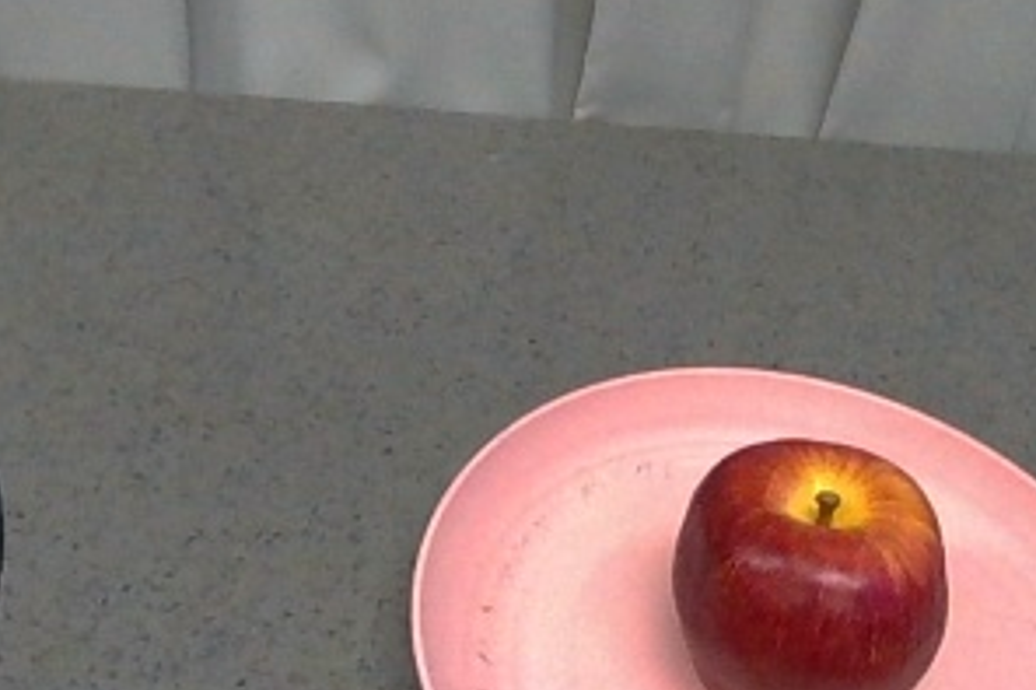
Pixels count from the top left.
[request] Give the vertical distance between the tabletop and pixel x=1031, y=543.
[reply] It's 0.022 meters up.
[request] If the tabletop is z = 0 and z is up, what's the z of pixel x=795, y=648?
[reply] Its height is 0.057 meters.
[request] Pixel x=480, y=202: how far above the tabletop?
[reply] It's 0.000 meters up.
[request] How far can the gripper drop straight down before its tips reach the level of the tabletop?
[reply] The tips are 0.279 meters up.
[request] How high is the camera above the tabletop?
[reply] The camera is at 0.350 meters.
